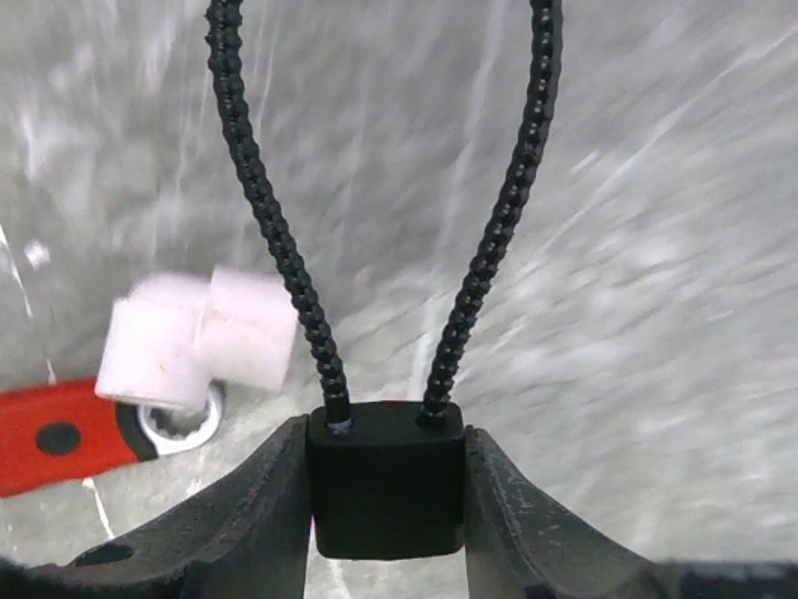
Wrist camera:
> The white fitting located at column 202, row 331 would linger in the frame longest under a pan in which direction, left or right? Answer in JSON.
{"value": "left"}
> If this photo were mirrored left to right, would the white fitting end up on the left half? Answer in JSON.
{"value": "no"}
